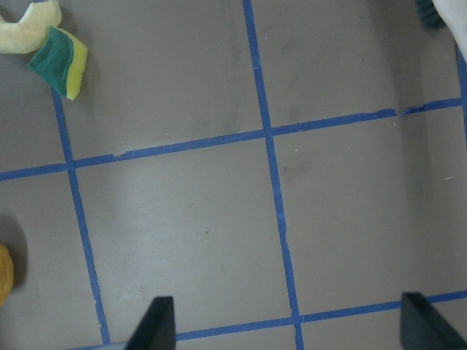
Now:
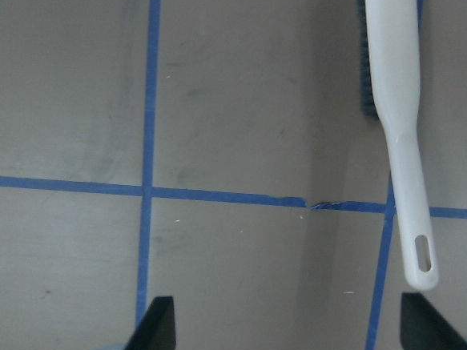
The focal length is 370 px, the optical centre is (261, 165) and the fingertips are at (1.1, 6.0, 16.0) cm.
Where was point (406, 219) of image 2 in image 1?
out of view
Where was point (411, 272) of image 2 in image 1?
out of view
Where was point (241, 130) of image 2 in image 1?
[331, 66]
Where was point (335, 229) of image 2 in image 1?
[424, 128]
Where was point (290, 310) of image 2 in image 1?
[403, 204]
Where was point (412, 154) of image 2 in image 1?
out of view
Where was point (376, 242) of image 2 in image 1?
[460, 130]
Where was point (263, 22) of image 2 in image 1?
out of view
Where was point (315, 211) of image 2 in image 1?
[404, 117]
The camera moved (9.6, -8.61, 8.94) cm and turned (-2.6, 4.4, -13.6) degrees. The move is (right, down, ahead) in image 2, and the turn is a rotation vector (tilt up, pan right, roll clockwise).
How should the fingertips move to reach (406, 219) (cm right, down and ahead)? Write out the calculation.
Match in image 1: out of view, so can't triangulate
Estimated depth ≈ 28.9 cm
Right of the camera = (x - centre x) × depth / focal length = (406 - 261) × 28.9 / 370 = 11.3 cm
Down from the camera = (y - centre y) × depth / focal length = (219 - 165) × 28.9 / 370 = 4.2 cm
From the fingertips = (right, down, depth) - fingertips = (11.3, 4.2, 28.9) - (1.1, 6.0, 16.0) = (10.2, -1.8, 12.9) cm
Would closing now pinch that exact spot? no
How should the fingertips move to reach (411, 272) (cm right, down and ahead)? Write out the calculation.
Match in image 1: out of view, so can't triangulate
Estimated depth ≈ 28.4 cm
Right of the camera = (x - centre x) × depth / focal length = (411 - 261) × 28.4 / 370 = 11.5 cm
Down from the camera = (y - centre y) × depth / focal length = (272 - 165) × 28.4 / 370 = 8.2 cm
From the fingertips = (right, down, depth) - fingertips = (11.5, 8.2, 28.4) - (1.1, 6.0, 16.0) = (10.4, 2.2, 12.4) cm
Would closing now pinch that exact spot? no
